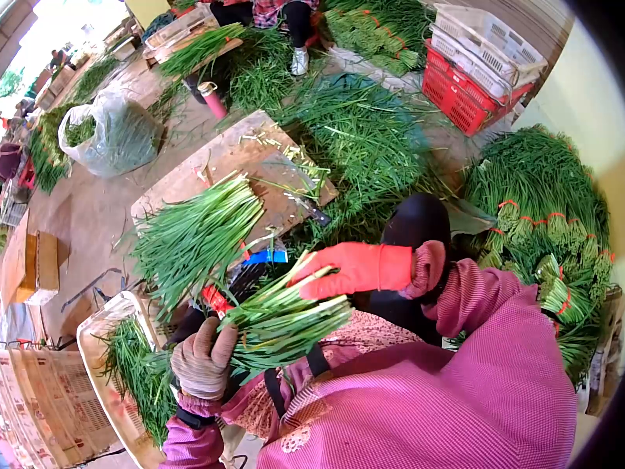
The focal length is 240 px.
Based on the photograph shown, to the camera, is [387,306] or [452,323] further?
[387,306]

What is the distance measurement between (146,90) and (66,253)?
5.073 feet

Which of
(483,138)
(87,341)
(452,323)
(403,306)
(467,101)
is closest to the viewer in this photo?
(452,323)

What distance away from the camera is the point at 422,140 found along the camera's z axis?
102.2 centimetres

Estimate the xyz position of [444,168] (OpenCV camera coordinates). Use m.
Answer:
(0.636, -0.307, 0.988)

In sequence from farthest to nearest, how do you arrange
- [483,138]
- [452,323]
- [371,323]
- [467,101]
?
[483,138] > [467,101] > [371,323] > [452,323]

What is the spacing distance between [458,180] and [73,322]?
7.956ft

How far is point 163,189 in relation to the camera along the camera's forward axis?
706 millimetres

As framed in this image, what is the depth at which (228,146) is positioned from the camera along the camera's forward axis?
28.56 inches

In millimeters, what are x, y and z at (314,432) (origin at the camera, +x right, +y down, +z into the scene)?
(11, 233, 213)

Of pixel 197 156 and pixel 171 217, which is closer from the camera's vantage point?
pixel 171 217

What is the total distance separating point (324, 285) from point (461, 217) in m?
0.816

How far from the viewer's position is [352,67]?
1198mm

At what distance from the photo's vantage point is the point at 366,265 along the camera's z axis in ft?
0.942

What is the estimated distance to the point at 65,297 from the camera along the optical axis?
96.5cm

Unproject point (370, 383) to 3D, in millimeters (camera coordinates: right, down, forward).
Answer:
(78, 186, 255)

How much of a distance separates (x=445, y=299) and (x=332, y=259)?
0.535ft

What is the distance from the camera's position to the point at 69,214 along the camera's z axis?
1168 millimetres

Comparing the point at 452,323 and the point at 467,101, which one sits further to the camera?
the point at 467,101

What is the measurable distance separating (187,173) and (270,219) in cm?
35.1

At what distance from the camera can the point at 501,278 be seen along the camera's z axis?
0.244 m

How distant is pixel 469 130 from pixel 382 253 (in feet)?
3.754

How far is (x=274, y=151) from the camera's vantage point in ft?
2.283
